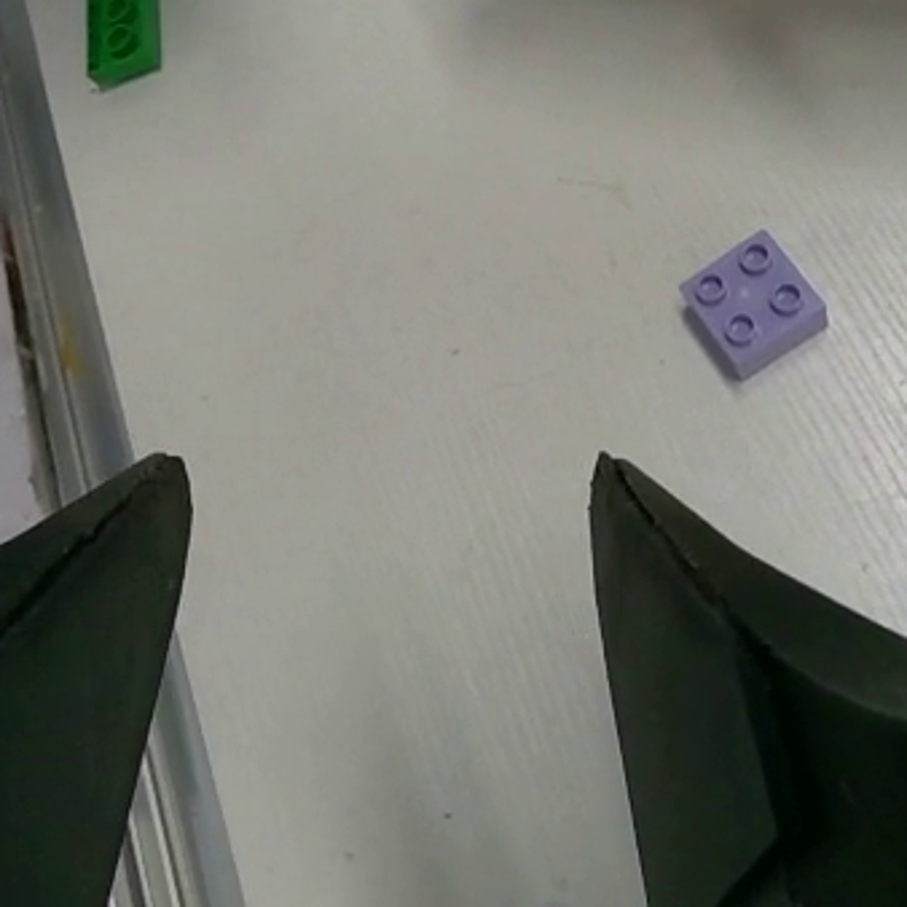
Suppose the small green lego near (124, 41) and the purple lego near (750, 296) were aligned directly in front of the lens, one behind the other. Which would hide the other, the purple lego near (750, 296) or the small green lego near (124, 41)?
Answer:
the purple lego
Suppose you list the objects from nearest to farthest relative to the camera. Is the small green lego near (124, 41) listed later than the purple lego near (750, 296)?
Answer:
yes
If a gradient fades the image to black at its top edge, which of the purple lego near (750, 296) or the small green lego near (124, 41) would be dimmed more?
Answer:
the small green lego
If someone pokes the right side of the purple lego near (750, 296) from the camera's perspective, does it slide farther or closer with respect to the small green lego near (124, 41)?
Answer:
closer
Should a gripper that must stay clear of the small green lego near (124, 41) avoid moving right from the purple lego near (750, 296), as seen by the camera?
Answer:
no
